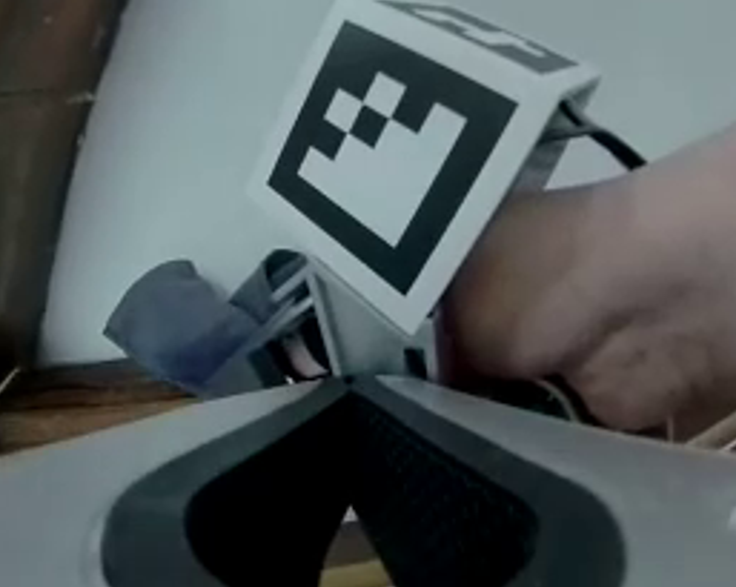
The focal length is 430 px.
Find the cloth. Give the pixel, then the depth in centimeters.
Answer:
(178,322), 21.0 centimeters

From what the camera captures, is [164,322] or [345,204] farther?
[164,322]

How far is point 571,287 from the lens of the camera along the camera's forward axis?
104 mm

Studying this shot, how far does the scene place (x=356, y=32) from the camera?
3.67 inches

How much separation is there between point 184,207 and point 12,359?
0.565 ft

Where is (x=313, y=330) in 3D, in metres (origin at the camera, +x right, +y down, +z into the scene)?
(-0.019, 0.013, 0.152)

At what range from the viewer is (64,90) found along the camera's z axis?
194 millimetres

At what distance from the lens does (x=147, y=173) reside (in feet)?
0.875

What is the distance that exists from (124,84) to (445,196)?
25.4 cm

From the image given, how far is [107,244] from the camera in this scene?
11.25 inches

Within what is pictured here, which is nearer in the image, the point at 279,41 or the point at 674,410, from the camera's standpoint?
the point at 674,410

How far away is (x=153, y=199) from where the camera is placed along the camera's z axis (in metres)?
0.276

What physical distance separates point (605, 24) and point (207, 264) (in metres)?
0.352

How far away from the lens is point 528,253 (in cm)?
11.0

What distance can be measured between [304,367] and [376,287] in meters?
0.067

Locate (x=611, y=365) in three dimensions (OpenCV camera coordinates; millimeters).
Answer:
(67, 22, 115)

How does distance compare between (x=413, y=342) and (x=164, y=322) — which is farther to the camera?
(x=164, y=322)

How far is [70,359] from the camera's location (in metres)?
0.321
